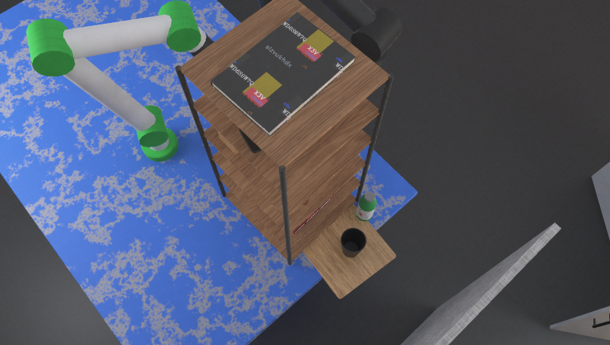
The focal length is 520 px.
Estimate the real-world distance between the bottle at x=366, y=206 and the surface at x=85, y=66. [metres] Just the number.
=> 0.87
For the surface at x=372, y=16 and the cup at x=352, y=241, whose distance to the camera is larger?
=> cup at x=352, y=241
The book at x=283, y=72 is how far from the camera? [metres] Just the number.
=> 1.05
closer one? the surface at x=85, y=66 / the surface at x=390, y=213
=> surface at x=85, y=66
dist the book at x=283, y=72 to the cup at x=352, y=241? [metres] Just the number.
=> 0.76
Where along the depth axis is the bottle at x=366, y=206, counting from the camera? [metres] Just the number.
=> 1.58
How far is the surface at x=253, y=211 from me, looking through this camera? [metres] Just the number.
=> 1.54
